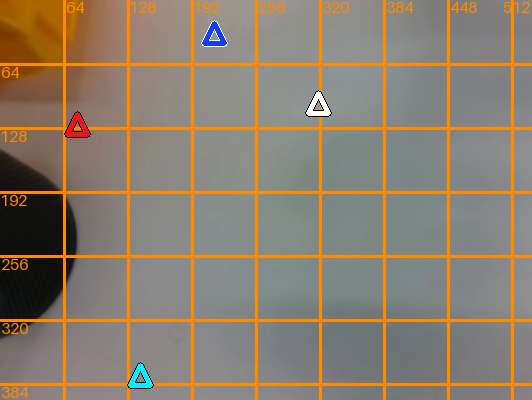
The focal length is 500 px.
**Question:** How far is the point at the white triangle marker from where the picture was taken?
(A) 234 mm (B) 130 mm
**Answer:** A

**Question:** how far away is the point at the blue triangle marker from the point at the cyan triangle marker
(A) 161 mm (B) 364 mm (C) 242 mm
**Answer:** A

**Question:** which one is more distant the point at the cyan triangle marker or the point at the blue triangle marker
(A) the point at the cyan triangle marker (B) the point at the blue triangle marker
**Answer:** B

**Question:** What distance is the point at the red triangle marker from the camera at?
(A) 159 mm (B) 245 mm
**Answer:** B

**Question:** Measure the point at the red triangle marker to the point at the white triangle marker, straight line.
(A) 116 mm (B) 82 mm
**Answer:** A

